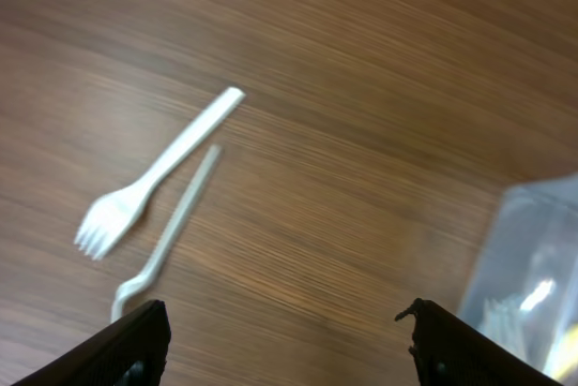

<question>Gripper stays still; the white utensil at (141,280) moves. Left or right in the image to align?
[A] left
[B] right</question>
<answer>B</answer>
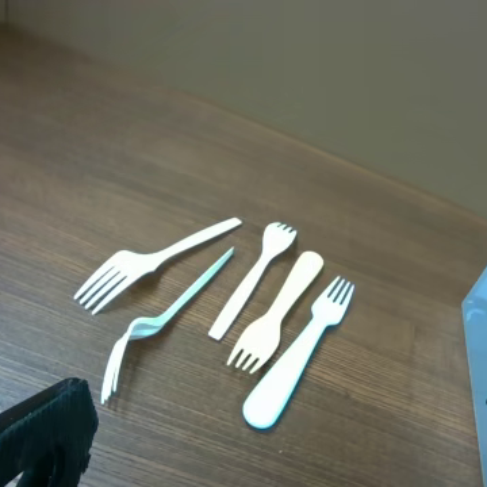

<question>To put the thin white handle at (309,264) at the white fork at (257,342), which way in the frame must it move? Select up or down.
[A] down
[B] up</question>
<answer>A</answer>
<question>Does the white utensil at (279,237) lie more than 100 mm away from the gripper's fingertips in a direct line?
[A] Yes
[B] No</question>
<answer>A</answer>
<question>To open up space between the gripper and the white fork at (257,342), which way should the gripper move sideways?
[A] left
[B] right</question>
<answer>B</answer>
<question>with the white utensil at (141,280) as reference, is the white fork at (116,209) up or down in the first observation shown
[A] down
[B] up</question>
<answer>B</answer>
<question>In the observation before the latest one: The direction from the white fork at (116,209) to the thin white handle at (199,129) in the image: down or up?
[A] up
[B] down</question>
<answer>A</answer>
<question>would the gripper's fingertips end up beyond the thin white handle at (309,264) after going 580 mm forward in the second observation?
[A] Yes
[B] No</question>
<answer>A</answer>
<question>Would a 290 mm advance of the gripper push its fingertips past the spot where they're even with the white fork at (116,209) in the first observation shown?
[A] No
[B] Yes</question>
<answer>B</answer>
